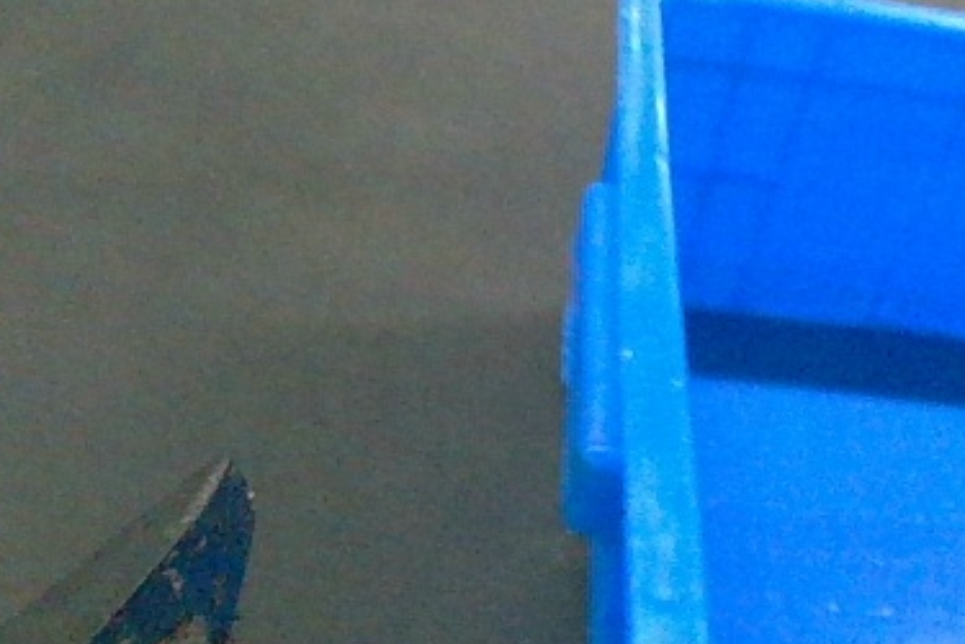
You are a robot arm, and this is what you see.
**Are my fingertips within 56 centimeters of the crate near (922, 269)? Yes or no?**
Yes.

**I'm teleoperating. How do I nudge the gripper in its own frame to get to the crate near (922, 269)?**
Right: 14.3 centimeters / down: 18.0 centimeters / forward: 34.6 centimeters.

